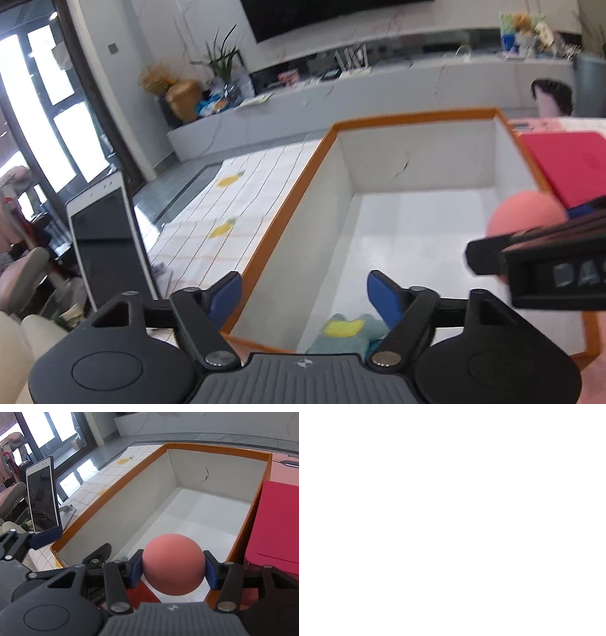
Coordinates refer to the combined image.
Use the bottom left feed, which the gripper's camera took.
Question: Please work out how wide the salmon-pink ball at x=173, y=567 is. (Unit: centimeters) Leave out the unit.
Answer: 4.2

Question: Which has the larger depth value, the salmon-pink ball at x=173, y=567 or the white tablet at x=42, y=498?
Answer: white tablet

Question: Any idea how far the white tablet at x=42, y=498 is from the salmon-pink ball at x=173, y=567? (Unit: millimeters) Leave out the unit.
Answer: 440

